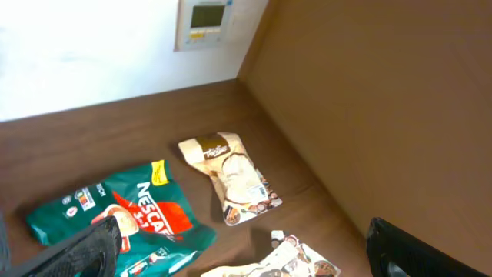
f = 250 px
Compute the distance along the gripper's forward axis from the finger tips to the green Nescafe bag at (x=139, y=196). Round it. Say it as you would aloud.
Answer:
twenty-eight centimetres
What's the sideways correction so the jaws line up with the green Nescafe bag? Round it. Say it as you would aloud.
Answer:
eighteen centimetres left
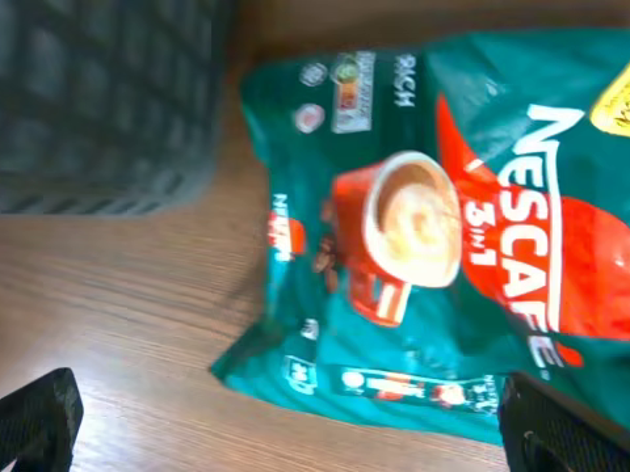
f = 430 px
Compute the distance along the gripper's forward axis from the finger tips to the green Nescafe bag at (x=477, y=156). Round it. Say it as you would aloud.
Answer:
thirteen centimetres
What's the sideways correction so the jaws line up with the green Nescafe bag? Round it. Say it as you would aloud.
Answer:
nine centimetres right
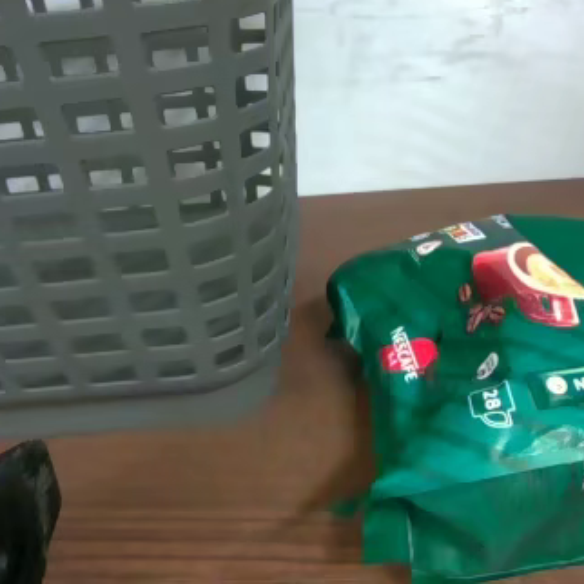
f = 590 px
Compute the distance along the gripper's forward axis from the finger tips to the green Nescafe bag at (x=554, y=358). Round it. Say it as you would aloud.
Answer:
thirteen centimetres
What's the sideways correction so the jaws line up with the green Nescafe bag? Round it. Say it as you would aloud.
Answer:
eight centimetres right
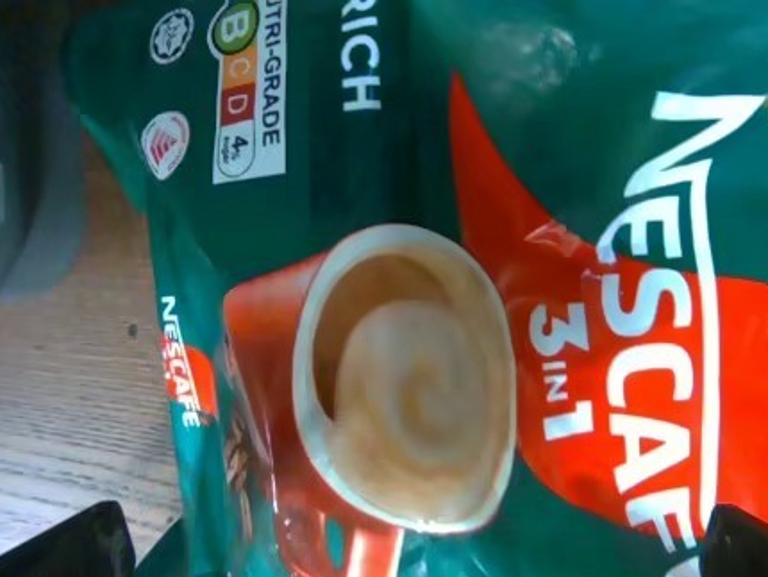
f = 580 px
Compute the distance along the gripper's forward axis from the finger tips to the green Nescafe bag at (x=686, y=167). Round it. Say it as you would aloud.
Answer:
six centimetres
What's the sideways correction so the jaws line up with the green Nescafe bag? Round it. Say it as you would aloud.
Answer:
six centimetres right
